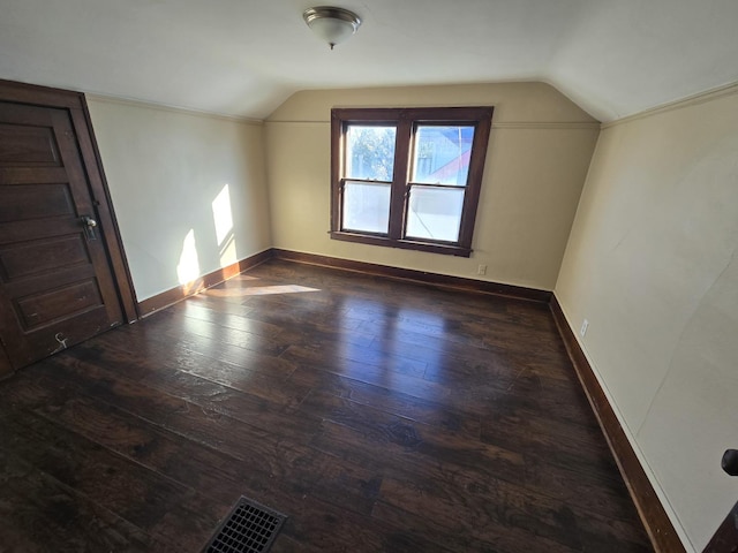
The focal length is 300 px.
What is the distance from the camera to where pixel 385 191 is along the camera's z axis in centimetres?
376

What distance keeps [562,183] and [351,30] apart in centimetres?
243

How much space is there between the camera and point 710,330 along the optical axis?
3.95 ft

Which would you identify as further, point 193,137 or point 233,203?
point 233,203

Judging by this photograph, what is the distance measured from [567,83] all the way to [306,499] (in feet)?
11.3

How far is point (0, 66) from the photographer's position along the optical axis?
1757 mm

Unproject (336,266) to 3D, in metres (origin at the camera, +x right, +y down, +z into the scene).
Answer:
(-0.46, -0.14, 4.27)

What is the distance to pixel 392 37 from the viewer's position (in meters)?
2.05

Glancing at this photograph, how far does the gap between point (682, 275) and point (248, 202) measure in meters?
4.09

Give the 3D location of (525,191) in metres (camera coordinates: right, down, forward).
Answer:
(1.63, -0.88, 3.17)

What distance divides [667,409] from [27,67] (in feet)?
12.9

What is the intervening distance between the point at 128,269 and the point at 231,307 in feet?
3.01

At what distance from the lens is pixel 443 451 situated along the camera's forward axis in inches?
65.9

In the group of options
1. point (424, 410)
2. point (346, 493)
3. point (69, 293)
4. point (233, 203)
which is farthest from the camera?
point (233, 203)

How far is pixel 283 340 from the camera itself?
2588 mm

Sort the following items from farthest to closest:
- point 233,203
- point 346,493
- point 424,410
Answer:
1. point 233,203
2. point 424,410
3. point 346,493

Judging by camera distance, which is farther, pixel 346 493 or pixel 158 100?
pixel 158 100

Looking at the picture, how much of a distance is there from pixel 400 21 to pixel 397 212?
205 centimetres

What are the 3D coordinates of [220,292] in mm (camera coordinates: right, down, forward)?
(-1685, 177, 3455)

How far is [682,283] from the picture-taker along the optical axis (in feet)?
4.58

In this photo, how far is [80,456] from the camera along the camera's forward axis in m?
1.55

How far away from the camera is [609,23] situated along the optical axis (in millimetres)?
1506

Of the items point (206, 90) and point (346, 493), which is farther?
point (206, 90)
